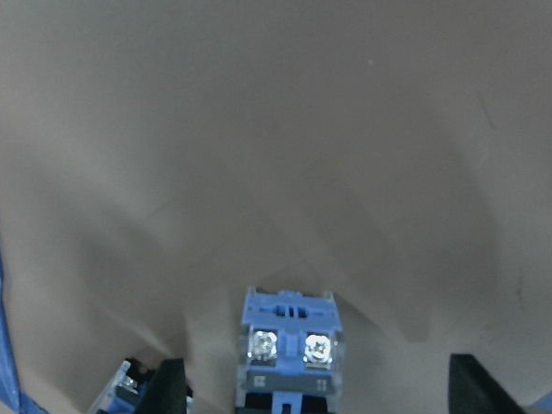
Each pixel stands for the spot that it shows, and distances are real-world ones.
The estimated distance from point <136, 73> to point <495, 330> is 15.2 centimeters.
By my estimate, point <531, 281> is 15.0 centimeters from the camera.
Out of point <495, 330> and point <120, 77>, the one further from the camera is point <495, 330>.
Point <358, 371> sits 16.1 centimeters from the camera.
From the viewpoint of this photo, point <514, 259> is 14.8 centimeters away.
